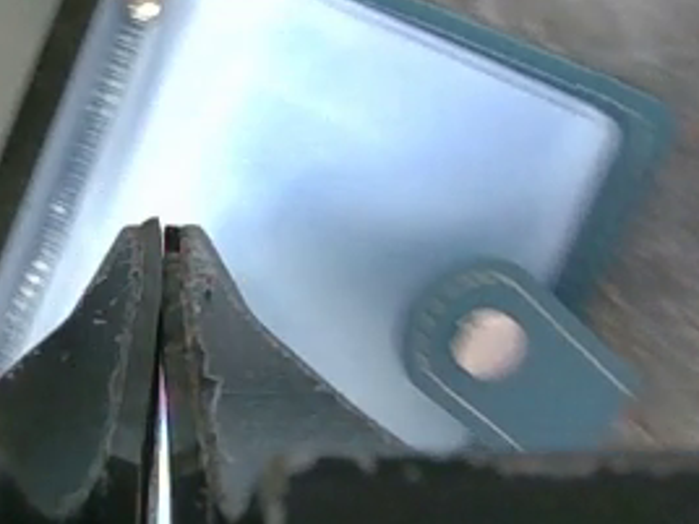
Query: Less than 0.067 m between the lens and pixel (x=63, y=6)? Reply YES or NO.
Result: NO
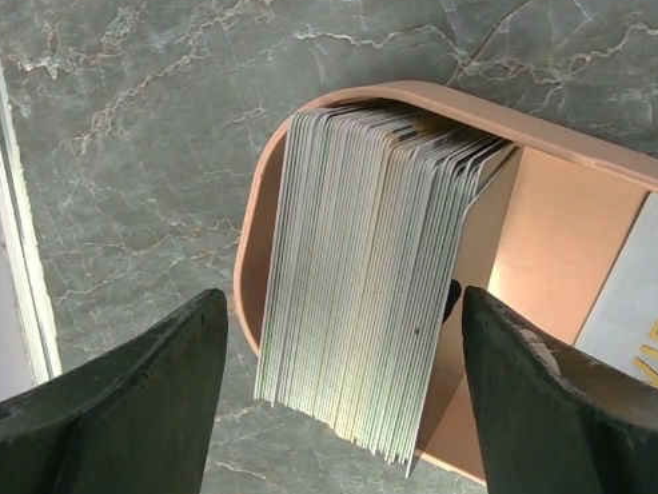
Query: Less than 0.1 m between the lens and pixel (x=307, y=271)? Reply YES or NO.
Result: NO
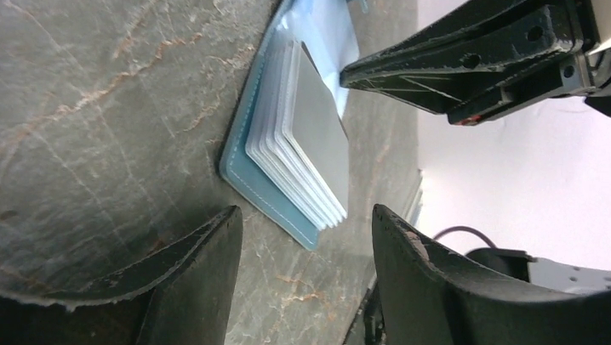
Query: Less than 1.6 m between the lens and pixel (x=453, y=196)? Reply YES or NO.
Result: YES
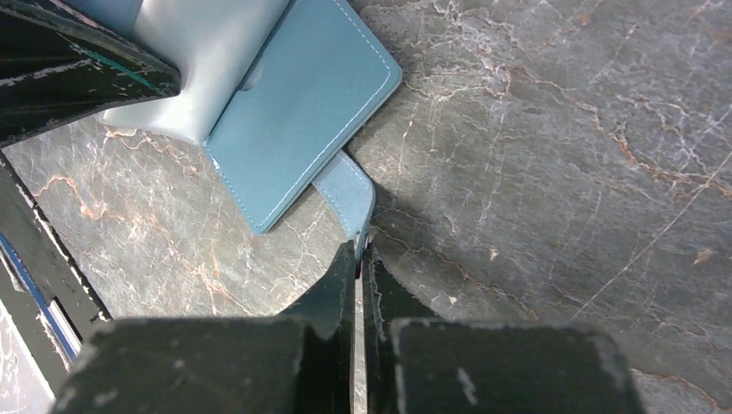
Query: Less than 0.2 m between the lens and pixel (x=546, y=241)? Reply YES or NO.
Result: YES
